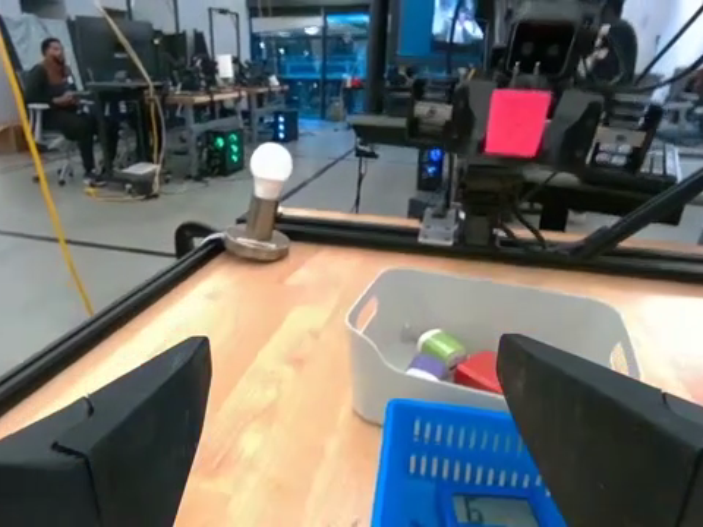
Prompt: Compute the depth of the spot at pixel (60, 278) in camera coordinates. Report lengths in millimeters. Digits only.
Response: 2438

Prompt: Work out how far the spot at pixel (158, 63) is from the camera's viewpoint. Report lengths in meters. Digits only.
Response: 4.045

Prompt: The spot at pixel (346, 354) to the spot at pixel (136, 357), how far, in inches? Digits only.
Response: 7.8

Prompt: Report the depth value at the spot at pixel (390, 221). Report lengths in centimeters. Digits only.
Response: 82.4

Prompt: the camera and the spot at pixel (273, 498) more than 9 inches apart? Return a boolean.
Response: true

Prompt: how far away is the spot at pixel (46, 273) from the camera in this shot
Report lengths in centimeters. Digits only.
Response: 251.1

